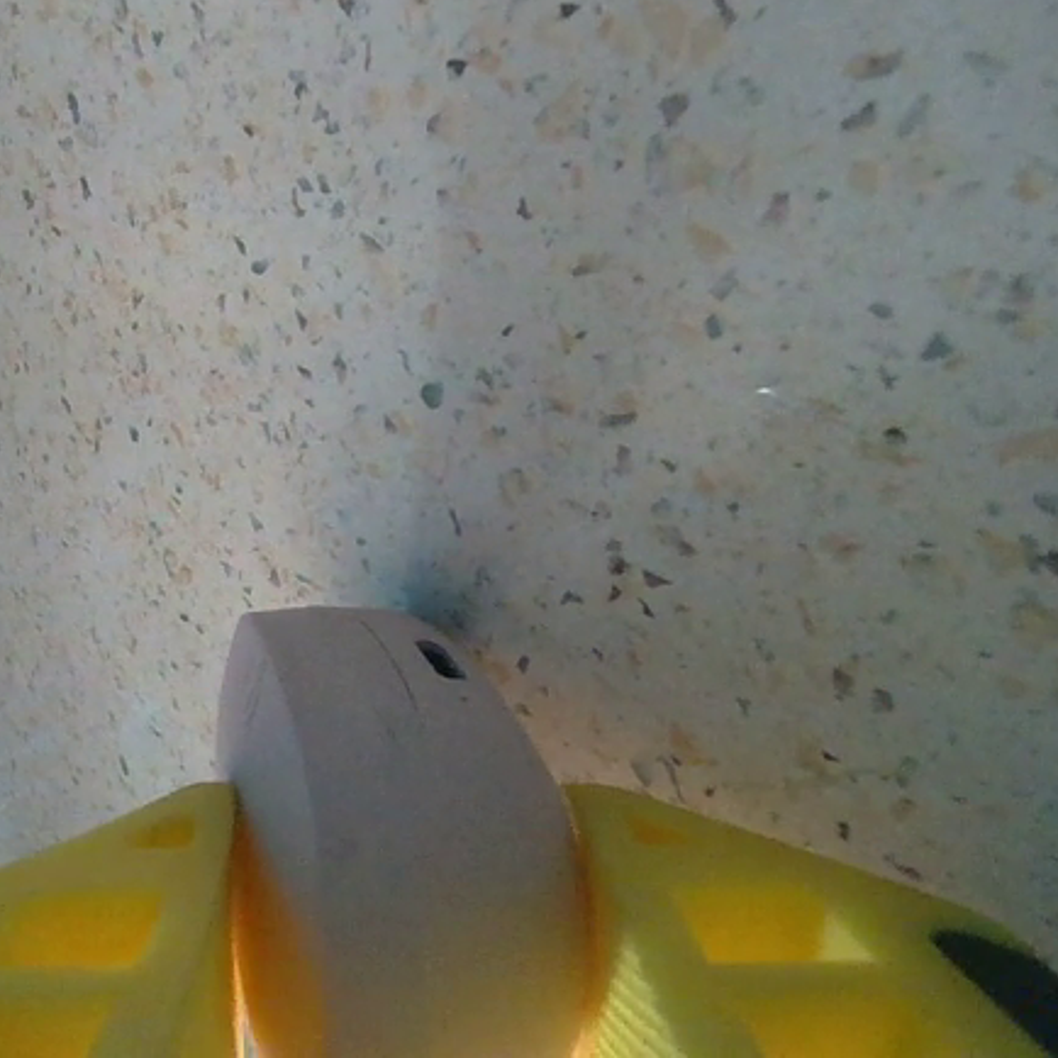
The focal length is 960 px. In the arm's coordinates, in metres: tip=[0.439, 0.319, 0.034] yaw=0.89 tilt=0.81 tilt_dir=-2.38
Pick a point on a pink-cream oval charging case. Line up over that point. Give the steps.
Pink-cream oval charging case: pixel (396, 825)
Where the gripper would land: (551, 740)
Error right in the image ≈ 0.009 m (measured parallel to the ground, though from here the point appears left of the landing spot)
Error up in the image ≈ 0.013 m (measured parallel to the ground, though from here the point appears below the landing spot)
Image right, in the arm's axes = (cos(yaw), sin(yaw)) = (cos(0.89), sin(0.89)) = (0.629, 0.777)
Image up, in the arm's axes = (-sin(yaw), cos(yaw)) = (-0.777, 0.629)
Move = error right * image right + error up * image up = 0.009 * (0.629, 0.777) + 0.013 * (-0.777, 0.629) = (-0.004, 0.015) m
New position = tip + move = (0.439, 0.319) + (-0.004, 0.015) = (0.435, 0.334) m
Length of the move = sqrt((-0.004)^2 + 0.015^2) = 0.016 m
Lined up to begin with (within 0.02 m)? 0.016 < 0.02, so yes
